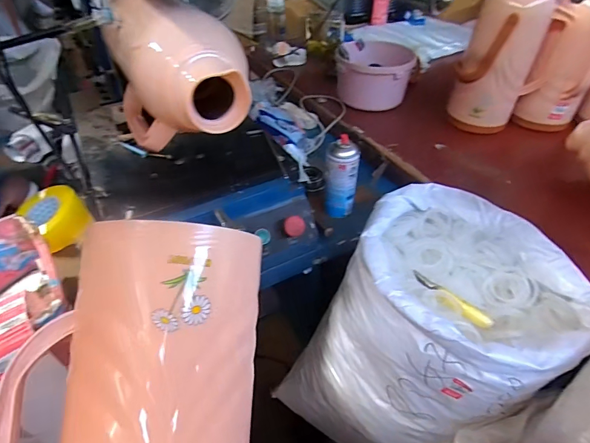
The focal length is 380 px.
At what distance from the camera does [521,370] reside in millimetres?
481

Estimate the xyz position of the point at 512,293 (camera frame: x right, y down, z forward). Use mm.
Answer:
(350, 116, 613)

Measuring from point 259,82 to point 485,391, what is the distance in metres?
0.909

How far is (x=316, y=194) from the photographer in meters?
0.829

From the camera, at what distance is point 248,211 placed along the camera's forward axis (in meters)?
0.636

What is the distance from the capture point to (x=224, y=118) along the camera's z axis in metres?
0.420

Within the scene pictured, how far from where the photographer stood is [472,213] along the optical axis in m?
0.673

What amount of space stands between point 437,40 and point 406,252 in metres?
0.791

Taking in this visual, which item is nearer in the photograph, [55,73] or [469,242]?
[469,242]

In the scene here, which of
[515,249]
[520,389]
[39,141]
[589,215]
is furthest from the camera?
[39,141]

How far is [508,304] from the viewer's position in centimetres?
60.7

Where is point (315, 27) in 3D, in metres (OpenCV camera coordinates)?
(0.060, -0.571, 1.106)

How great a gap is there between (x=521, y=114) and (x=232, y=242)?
0.801 metres

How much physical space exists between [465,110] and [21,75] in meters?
1.294

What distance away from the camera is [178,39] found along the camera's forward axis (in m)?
0.399

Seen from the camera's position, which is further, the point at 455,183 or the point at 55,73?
the point at 55,73

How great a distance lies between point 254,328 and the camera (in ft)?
1.118

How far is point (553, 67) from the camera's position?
722 mm

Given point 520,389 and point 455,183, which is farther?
point 455,183

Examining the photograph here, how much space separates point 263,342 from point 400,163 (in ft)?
2.033

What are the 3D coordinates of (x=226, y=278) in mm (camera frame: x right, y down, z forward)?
(-58, 48, 317)

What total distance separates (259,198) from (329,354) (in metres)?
0.338

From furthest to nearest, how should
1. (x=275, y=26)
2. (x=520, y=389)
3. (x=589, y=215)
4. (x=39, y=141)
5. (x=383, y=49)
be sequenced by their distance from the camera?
(x=275, y=26)
(x=383, y=49)
(x=39, y=141)
(x=589, y=215)
(x=520, y=389)
